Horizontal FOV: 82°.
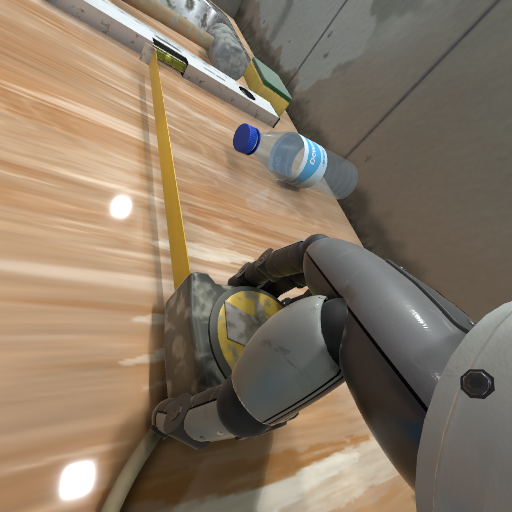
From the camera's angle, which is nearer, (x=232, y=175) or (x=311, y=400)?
(x=311, y=400)

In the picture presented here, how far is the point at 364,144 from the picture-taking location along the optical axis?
464 mm

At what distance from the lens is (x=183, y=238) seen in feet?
0.56

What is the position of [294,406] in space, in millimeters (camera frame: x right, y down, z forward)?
(10, 40, 78)

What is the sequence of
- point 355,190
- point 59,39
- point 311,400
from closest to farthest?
1. point 311,400
2. point 59,39
3. point 355,190

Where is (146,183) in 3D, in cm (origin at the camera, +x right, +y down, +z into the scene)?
(-8.4, -5.6, 22.6)

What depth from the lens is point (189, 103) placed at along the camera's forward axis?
36.5cm

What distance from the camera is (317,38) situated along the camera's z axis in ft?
2.02

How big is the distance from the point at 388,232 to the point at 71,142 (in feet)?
1.22

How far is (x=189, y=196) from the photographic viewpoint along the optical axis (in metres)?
0.25

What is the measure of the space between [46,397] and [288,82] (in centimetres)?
73.2

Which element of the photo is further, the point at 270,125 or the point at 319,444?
the point at 270,125

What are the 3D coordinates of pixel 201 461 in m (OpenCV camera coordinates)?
(-0.025, 0.093, 0.133)

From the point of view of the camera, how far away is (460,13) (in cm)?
38.4

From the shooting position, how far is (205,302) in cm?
14.0

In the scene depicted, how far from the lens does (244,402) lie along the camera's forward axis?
0.268 ft

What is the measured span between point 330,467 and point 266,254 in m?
0.13

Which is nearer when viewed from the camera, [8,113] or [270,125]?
[8,113]

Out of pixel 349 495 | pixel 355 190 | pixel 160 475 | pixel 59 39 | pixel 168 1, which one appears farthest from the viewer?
pixel 168 1

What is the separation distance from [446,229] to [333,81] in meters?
0.37

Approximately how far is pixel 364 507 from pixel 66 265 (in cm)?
21.4

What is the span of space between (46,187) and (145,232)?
0.06 metres

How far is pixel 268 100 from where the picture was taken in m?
0.56
